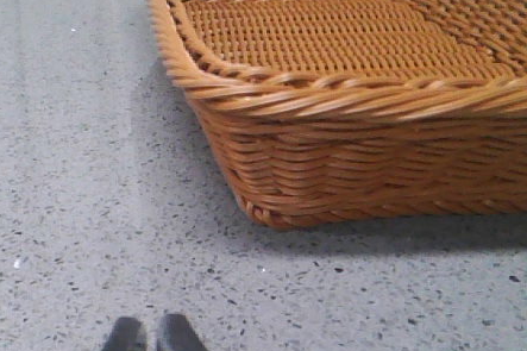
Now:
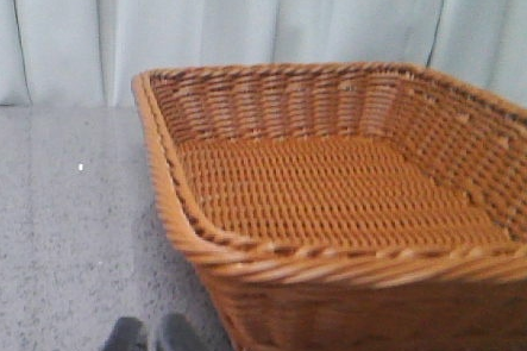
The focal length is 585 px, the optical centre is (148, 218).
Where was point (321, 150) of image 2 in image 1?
[335, 9]
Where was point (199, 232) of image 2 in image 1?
[203, 66]
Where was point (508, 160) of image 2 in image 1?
out of view
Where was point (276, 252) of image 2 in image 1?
[290, 84]
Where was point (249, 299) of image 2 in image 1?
[256, 142]
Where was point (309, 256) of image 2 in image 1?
[328, 87]
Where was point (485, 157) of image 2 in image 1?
[516, 10]
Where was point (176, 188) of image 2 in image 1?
[177, 26]
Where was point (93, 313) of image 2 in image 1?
[88, 172]
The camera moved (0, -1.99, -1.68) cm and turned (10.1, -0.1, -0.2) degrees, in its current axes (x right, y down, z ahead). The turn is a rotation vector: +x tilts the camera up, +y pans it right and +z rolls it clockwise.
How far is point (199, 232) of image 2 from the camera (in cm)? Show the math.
Same point in image 1: (203, 66)
Lens distortion: small
Without the rotation = (203, 66) rotated by (-10.1, 0.1, 0.2) degrees = (203, 172)
Disparity in y = 172 - 232 = -60 px
Pixels from centre = 172 - 218 = -46 px
Depth = (focal length * move down - pixels from centre * move ahead) / disparity = (585 * (-1.99) - (-46) * (-1.68)) / (-60) = (-1164.15 - 77.28) / (-60) = -1241.43 / (-60) = 20.7 cm
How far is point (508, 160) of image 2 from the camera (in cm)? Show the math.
Same point in image 1: out of view, so can't triangulate
Estimated depth: about 35.8 cm
